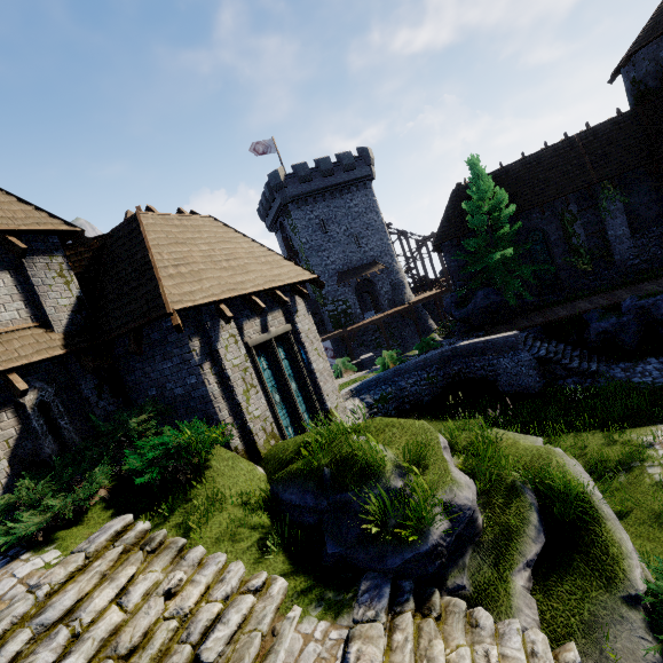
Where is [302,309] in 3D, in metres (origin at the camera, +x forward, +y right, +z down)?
(13.18, -1.04, -0.77)

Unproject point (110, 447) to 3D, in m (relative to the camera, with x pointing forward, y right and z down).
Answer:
(7.90, -4.83, 2.53)

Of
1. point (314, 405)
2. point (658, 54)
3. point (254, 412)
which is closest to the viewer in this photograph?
point (254, 412)

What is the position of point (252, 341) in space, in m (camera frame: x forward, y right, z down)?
(10.50, -2.28, 0.30)

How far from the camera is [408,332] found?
1602 inches

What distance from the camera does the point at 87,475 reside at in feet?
24.2

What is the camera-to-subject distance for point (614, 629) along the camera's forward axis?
4990mm

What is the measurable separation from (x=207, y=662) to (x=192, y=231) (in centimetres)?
1043

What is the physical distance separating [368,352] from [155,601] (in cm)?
3476

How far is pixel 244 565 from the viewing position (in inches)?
239

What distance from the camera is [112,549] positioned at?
229 inches

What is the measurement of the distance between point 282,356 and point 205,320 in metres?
3.41

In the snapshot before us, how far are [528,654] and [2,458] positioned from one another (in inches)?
391

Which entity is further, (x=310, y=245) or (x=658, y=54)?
(x=310, y=245)

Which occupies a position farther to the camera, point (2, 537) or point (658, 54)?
point (658, 54)

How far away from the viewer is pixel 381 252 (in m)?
40.8

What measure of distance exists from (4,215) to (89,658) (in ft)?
30.5

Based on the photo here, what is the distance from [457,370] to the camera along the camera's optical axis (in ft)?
59.0

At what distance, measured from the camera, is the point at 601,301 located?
18767mm

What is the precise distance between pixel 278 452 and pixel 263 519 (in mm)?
2181

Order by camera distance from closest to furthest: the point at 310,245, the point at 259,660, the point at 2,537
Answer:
the point at 259,660
the point at 2,537
the point at 310,245

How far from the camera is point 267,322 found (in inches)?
456

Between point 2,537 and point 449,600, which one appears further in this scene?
point 2,537
